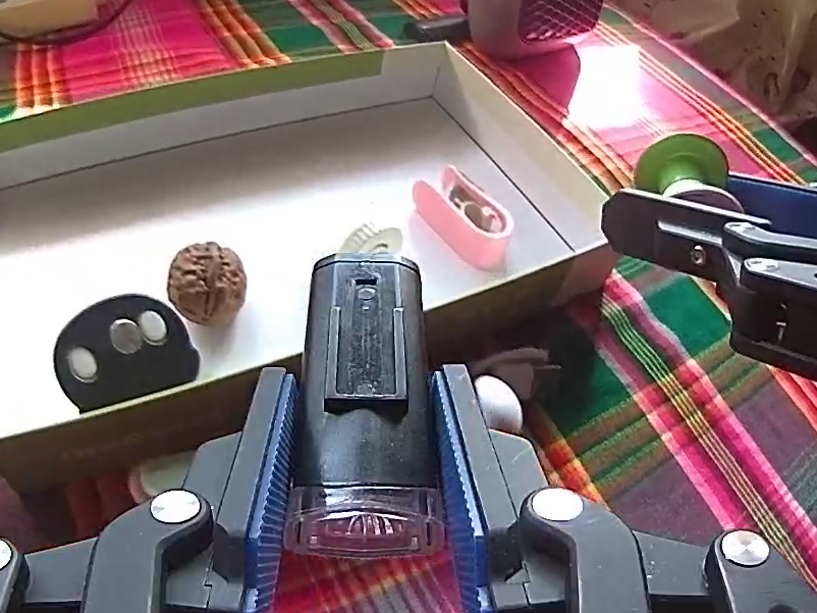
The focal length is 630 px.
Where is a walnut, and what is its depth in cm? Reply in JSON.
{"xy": [205, 274], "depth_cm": 20.4}
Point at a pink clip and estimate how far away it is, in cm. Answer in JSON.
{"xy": [448, 206], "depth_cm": 25.2}
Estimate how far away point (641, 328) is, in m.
0.239
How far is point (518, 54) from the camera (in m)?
0.386
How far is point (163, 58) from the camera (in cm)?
34.5
